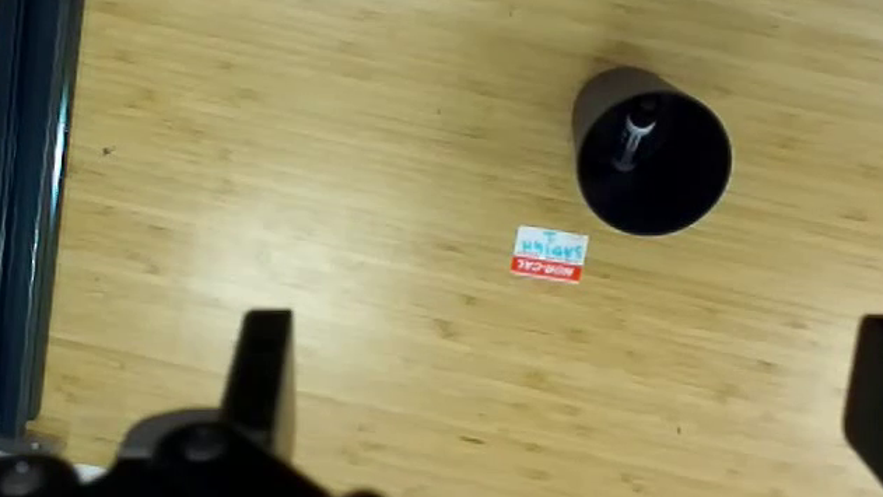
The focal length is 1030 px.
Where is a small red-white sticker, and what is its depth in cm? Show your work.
Location: (545, 251)
Endpoints: (514, 249), (584, 260)
Size in the image = √((584 - 514)² + (260 - 249)²) = 71 px
Actual size ≈ 5.3 cm
Distance from the camera = focal length × actual size / size in the image = 1030 × 5.3 / 71 = 76.9 cm
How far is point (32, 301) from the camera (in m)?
0.778
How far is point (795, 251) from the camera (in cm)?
74.3
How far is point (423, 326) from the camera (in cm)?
78.8
